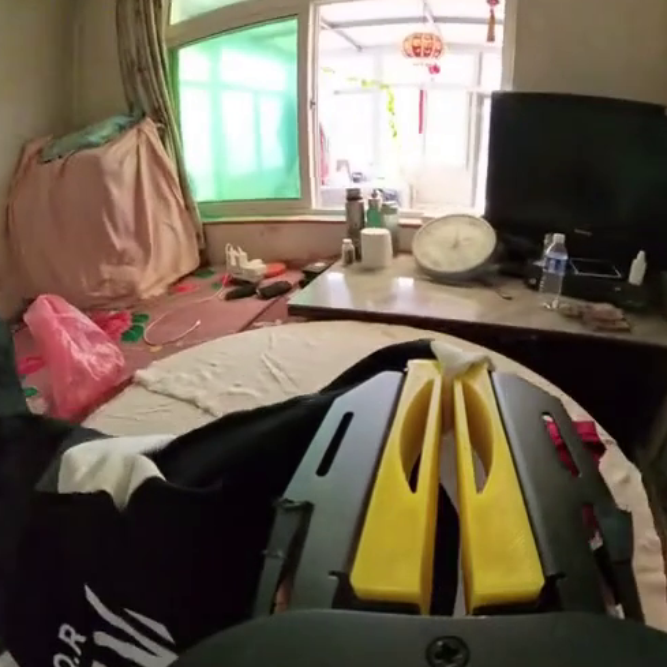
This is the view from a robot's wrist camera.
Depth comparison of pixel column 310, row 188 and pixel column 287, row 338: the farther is pixel column 310, row 188.
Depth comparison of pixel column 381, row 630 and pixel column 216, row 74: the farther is pixel column 216, row 74.
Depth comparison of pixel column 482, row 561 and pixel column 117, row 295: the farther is pixel column 117, row 295.
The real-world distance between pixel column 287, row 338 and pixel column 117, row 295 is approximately 112.5cm.
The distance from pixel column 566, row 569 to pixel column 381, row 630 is 3.4cm.
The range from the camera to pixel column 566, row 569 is 4.9cm.
